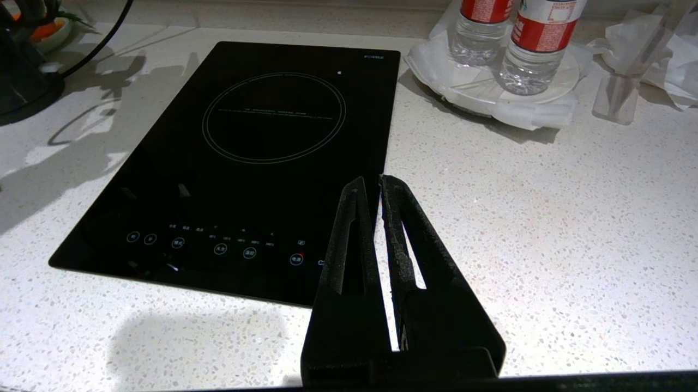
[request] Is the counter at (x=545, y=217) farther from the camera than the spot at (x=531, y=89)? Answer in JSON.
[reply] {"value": false}
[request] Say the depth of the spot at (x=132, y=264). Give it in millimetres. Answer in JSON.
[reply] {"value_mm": 333}
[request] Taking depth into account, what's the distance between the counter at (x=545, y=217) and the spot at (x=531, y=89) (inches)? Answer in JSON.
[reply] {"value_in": 6.6}
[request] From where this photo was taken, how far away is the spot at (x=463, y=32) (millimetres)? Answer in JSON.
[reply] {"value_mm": 453}
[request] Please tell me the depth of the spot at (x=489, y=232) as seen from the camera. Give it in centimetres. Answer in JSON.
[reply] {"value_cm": 34.7}
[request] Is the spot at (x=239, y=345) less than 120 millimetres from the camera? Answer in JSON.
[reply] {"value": false}
